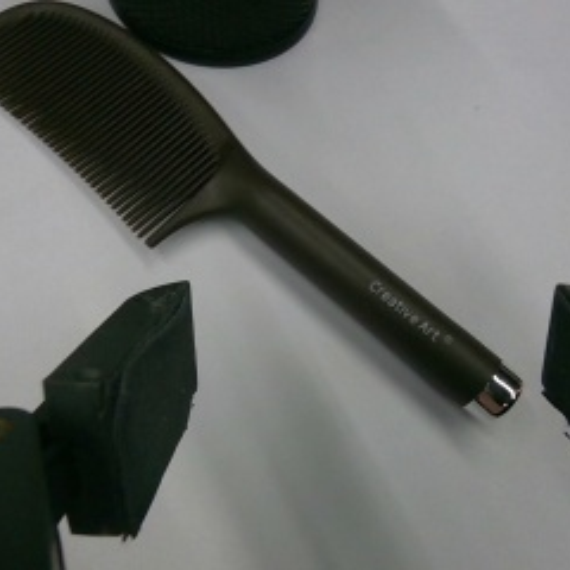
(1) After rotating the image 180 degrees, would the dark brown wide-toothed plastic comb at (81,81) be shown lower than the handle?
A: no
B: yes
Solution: B
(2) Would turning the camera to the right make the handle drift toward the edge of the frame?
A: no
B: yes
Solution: A
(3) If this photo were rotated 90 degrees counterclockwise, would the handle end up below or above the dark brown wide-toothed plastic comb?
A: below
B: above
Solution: B
